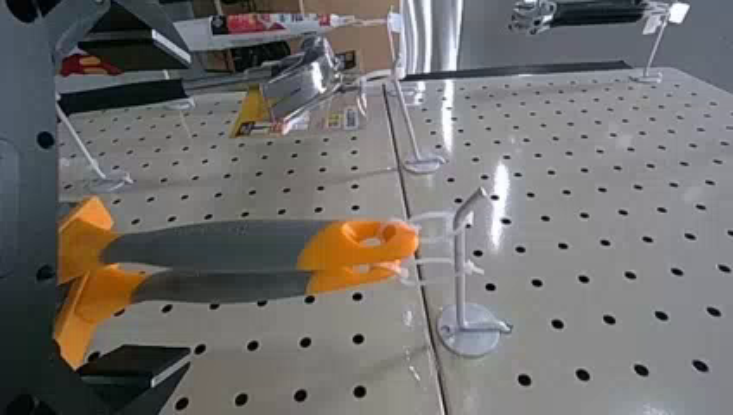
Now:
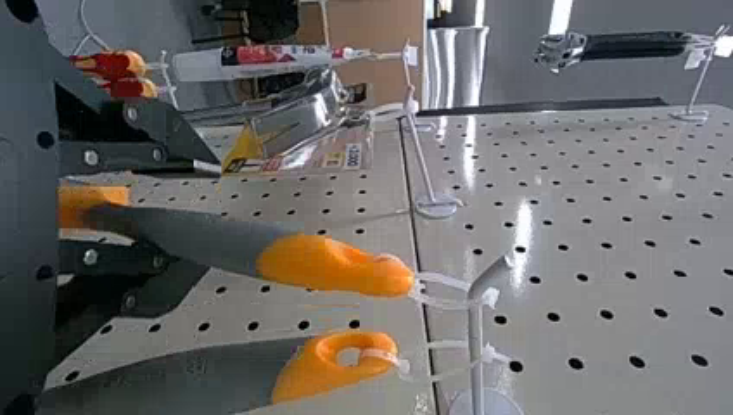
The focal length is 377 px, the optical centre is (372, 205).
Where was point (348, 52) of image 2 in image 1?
[334, 19]
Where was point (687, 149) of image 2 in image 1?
[641, 109]
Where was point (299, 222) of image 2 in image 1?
[299, 180]
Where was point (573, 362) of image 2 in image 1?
[535, 282]
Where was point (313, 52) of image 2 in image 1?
[301, 20]
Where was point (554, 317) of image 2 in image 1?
[520, 249]
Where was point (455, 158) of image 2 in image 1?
[436, 120]
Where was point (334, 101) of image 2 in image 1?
[329, 68]
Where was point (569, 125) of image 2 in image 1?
[540, 88]
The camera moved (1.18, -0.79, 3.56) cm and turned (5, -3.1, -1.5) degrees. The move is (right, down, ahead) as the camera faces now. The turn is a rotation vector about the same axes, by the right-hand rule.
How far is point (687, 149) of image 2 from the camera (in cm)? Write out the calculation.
Match in image 1: (641, 109)
Lens distortion: small
Without the rotation = (641, 109) rotated by (-5, 3.1, 1.5) degrees = (670, 148)
Parallax in x = 670 − 687 = -17 px
Pixels from centre = 670 − 372 = 298 px
Depth = (focal length × move right − pixels from centre × move ahead) / parallax = (377 × 1.18 − 298 × 3.56) / (-17) = (444.86 − 1060.88) / (-17) = -616.02 / (-17) = 36.2 cm
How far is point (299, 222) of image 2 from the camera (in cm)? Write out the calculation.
Match in image 1: (299, 180)
Lens distortion: small
Without the rotation = (299, 180) rotated by (-5, 3.1, 1.5) degrees = (320, 211)
Parallax in x = 320 − 299 = 21 px
Pixels from centre = 320 − 372 = -52 px
Depth = (focal length × move right − pixels from centre × move ahead) / parallax = (377 × 1.18 − (-52) × 3.56) / 21 = (444.86 − (-185.12)) / 21 = 629.98 / 21 = 30.0 cm
